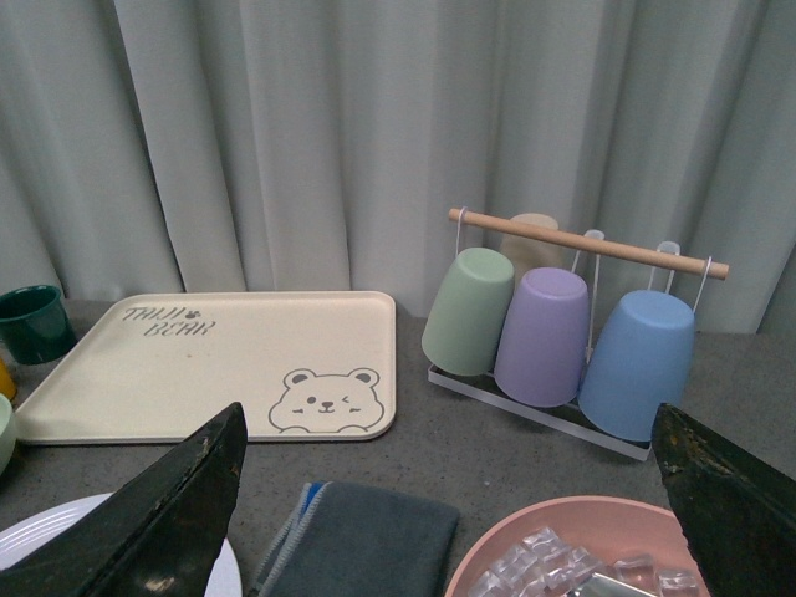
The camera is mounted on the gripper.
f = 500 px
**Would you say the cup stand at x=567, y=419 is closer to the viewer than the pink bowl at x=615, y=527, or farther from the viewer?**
farther

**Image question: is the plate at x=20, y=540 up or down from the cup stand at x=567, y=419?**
down

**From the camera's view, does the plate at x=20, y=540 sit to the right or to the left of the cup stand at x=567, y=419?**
left

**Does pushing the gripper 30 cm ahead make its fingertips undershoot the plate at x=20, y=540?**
no

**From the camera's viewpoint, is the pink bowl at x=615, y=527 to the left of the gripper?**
no

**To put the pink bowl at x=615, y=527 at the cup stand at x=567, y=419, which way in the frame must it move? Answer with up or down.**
up

